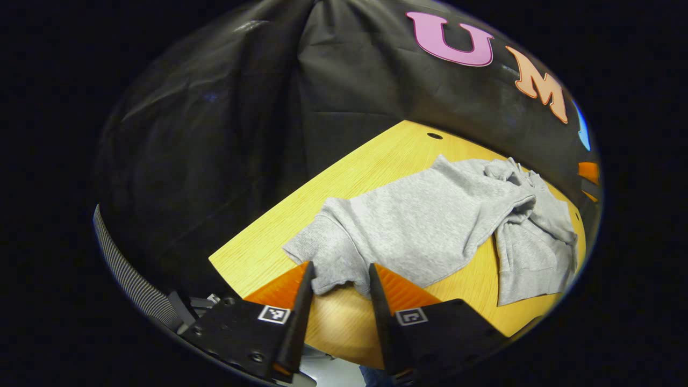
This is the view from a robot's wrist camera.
Operator: What depth would a depth sensor at the camera report for pixel x=215, y=191 in mm? Number only.
Robot: 364
Operator: What's the range from the camera to pixel x=263, y=287 in mm? Number only.
Robot: 90
Operator: Tell me how far into the scene pixel x=462, y=212 sits, measured from the camera. Answer in mm. Number only.
Robot: 188
Operator: distance camera pixel x=359, y=111
Answer in mm. Number only.
Robot: 551
